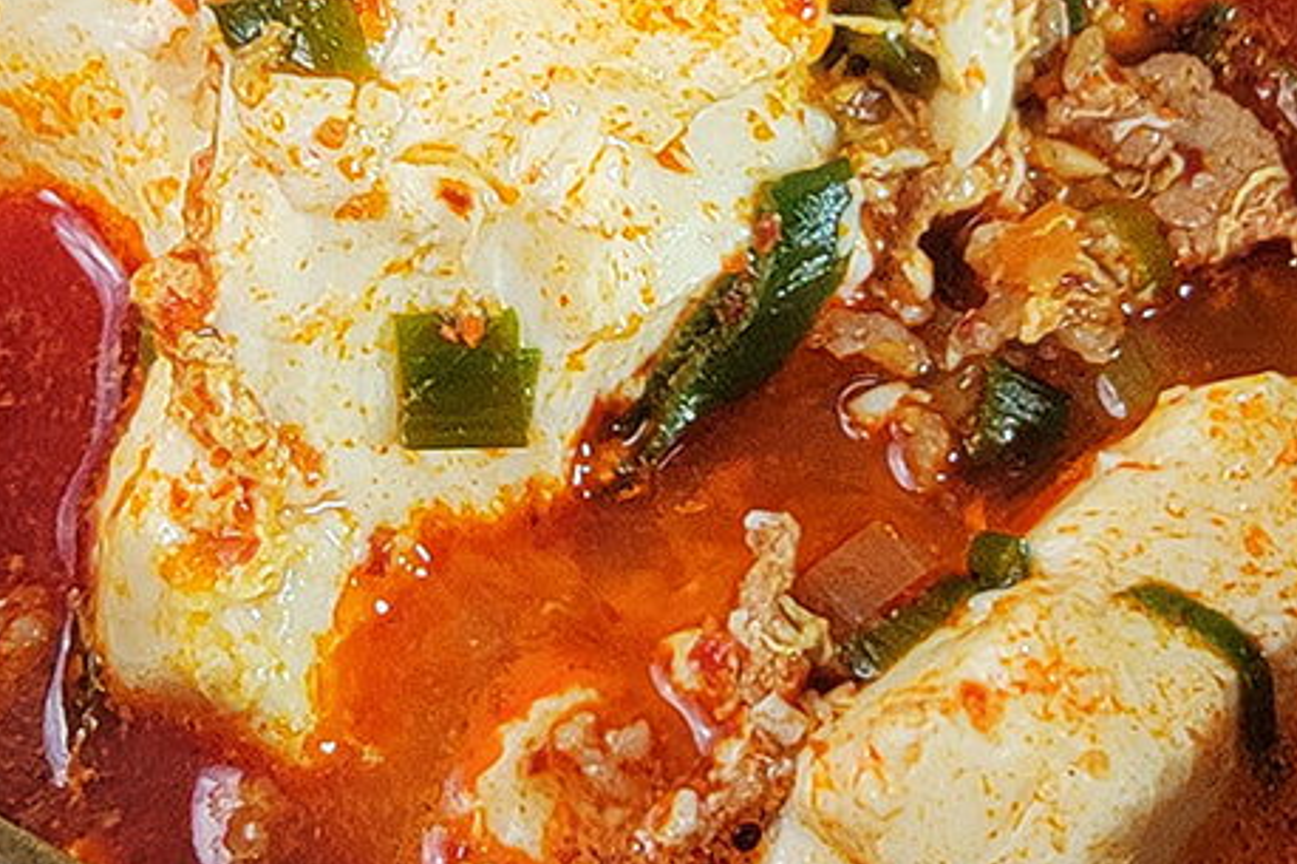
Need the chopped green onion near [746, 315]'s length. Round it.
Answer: 3 cm.
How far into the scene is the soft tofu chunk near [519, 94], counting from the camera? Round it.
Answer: 34 cm.
